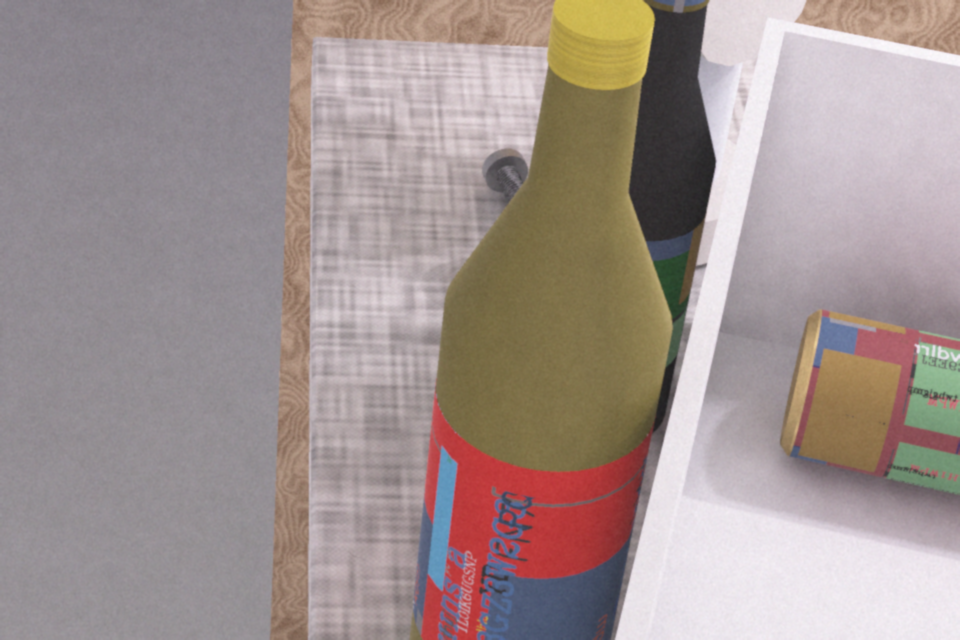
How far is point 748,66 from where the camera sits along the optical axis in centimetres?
114.2

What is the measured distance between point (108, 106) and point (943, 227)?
1.641 metres

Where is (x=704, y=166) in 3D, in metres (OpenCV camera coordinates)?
(0.091, -0.062, 0.807)

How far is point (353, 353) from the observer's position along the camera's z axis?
36.19 inches

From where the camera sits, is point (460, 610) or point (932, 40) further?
point (932, 40)

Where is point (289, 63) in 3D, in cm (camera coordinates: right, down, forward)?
(-23.7, -31.9, 248.6)

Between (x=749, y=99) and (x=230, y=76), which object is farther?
(x=230, y=76)

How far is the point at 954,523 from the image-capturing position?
0.865 metres

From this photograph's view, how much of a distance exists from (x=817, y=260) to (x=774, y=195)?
0.040m

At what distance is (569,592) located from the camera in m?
0.695

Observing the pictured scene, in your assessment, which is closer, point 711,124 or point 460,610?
point 460,610

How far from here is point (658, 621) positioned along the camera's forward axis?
806 millimetres

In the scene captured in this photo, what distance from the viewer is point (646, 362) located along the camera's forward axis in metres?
0.642

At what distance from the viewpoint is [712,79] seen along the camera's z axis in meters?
0.939

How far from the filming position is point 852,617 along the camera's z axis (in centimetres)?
81.7

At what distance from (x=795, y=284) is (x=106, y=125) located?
155.4 cm

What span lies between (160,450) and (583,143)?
4.575 feet

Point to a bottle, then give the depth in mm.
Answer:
(549,367), 629 mm
